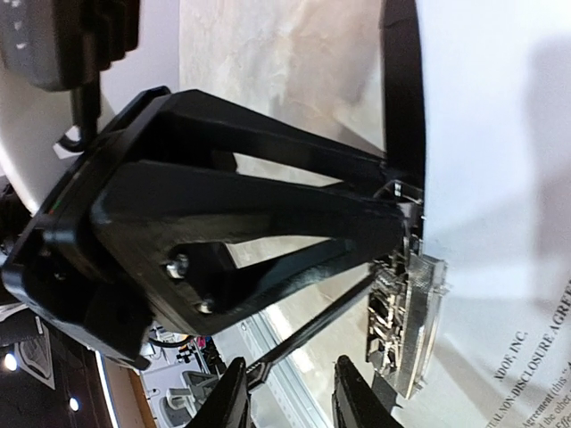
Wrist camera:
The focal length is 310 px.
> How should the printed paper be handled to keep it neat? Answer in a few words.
Gently, without creasing it
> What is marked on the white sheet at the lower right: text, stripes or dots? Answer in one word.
Text
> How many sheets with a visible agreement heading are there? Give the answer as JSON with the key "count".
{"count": 1}
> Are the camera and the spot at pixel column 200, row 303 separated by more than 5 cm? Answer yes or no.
yes
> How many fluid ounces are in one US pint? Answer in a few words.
16 fluid ounces
